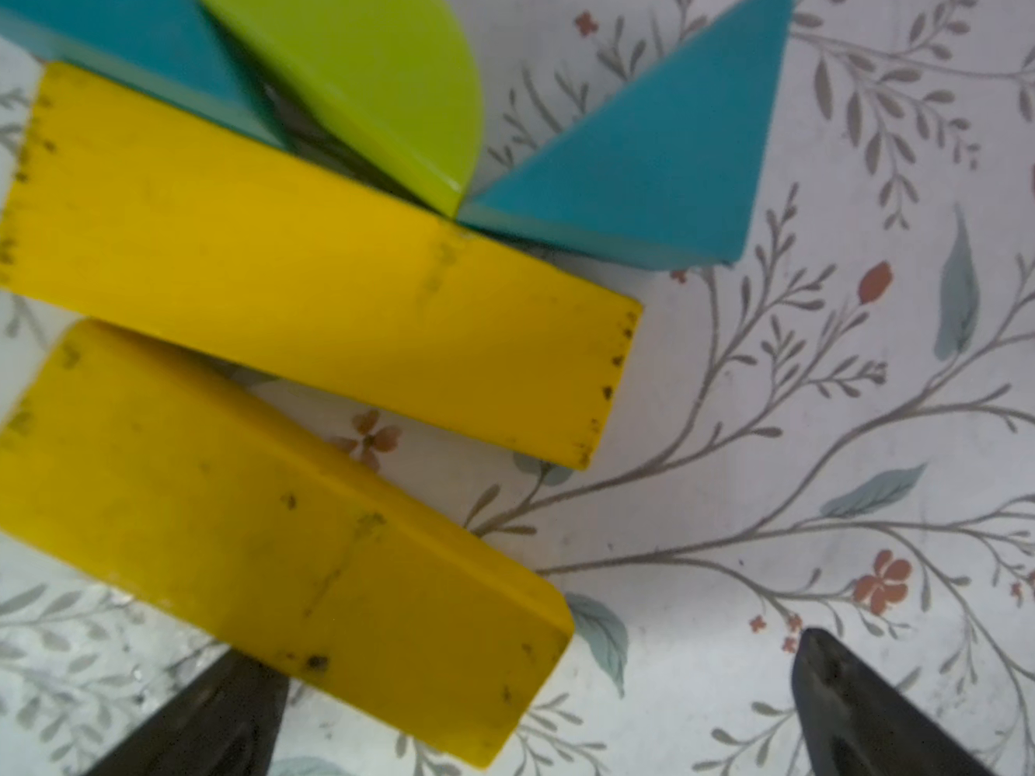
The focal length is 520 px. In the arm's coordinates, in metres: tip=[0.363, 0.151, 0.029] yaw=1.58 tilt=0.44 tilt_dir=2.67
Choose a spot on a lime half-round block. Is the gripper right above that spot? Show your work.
Lime half-round block: at (343, 22)
Spot straight below the gripper: (545, 661)
Offset right in the image ≈ -0.029 m
Offset up in the image ≈ 0.090 m
Image right, in the arm's axes = (cos(yaw), sin(yaw)) = (cos(1.58), sin(1.58)) = (-0.009, 1.000)
Image up, in the arm's axes = (-sin(yaw), cos(yaw)) = (-1.000, -0.009)
Move = offset right × image right + offset up × image up = -0.029 × (-0.009, 1.000) + 0.090 × (-1.000, -0.009) = (-0.090, -0.030) m
New position = tip + move = (0.363, 0.151) + (-0.090, -0.030) = (0.273, 0.121) m
Distance to move = √((-0.090)² + (-0.030)²) = 0.095 m
Lined up (within 0.02 m)? 0.095 ≥ 0.02, so no
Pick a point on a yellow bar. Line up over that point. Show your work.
Yellow bar: at (146, 472)
Spot straight below the gripper: (545, 661)
Offset right in the image ≈ -0.060 m
Offset up in the image ≈ 0.038 m
Image right, in the arm's axes = (cos(yaw), sin(yaw)) = (cos(1.58), sin(1.58)) = (-0.009, 1.000)
Image up, in the arm's axes = (-sin(yaw), cos(yaw)) = (-1.000, -0.009)
Move = offset right × image right + offset up × image up = -0.060 × (-0.009, 1.000) + 0.038 × (-1.000, -0.009) = (-0.037, -0.060) m
New position = tip + move = (0.363, 0.151) + (-0.037, -0.060) = (0.326, 0.091) m
Distance to move = √((-0.037)² + (-0.060)²) = 0.070 m
Already lined up (within 0.02 m)? 0.070 ≥ 0.02, so no
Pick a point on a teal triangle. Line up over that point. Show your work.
Teal triangle: at (638, 190)
Spot straight below the gripper: (545, 661)
Offset right in the image ≈ 0.009 m
Offset up in the image ≈ 0.075 m
Image right, in the arm's axes = (cos(yaw), sin(yaw)) = (cos(1.58), sin(1.58)) = (-0.009, 1.000)
Image up, in the arm's axes = (-sin(yaw), cos(yaw)) = (-1.000, -0.009)
Move = offset right × image right + offset up × image up = 0.009 × (-0.009, 1.000) + 0.075 × (-1.000, -0.009) = (-0.075, 0.008) m
New position = tip + move = (0.363, 0.151) + (-0.075, 0.008) = (0.288, 0.159) m
Distance to move = √((-0.075)² + 0.008²) = 0.075 m
Already lined up (within 0.02 m)? 0.075 ≥ 0.02, so no
